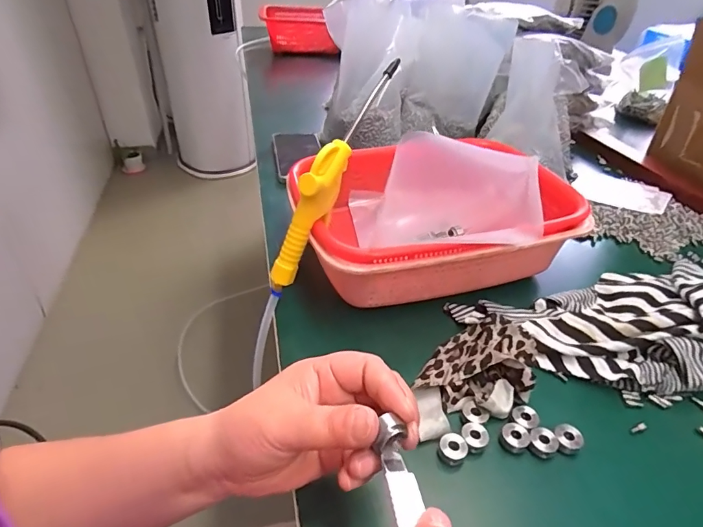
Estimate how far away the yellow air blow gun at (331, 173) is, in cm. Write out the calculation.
Endpoints: (394, 59), (285, 287)
True size ≈ 21.9 cm
Apparent size = √((394 - 285)² + (287 - 59)²) = 253 px
Focal length ≈ 440 px
Distance = focal length · true size / apparent size = 440 · 21.9 / 253 = 38.1 cm
